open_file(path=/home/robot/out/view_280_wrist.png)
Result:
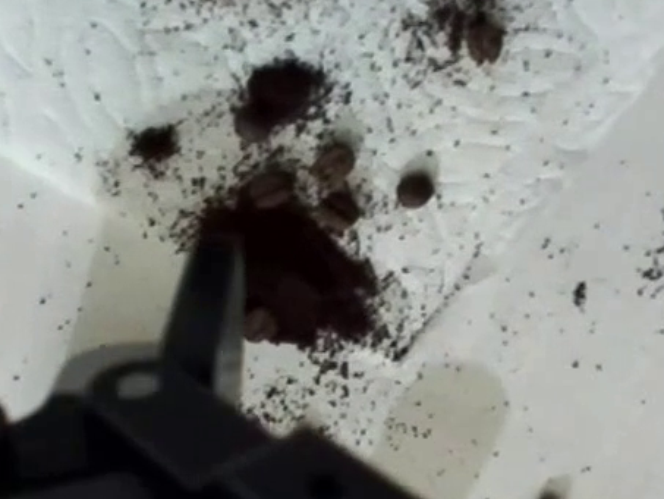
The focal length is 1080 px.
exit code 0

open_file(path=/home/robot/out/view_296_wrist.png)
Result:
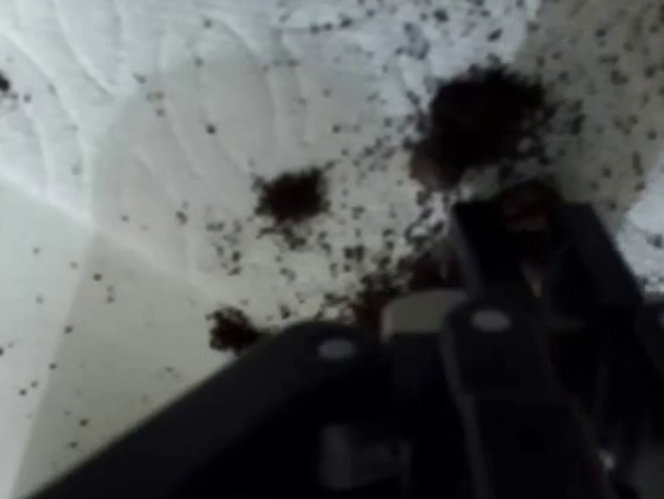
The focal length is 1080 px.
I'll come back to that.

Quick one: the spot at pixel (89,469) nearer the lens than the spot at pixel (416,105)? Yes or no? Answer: yes
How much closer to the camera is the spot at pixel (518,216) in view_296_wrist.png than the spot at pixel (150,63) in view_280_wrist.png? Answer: 6.9cm
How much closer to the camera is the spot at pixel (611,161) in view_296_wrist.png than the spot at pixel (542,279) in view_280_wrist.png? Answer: 9.7cm
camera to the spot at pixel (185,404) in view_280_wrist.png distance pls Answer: 11.5cm
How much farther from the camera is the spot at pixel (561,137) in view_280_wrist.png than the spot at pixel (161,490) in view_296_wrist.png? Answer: 15.1cm
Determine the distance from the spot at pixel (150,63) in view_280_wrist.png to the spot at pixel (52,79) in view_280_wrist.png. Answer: 2.3cm
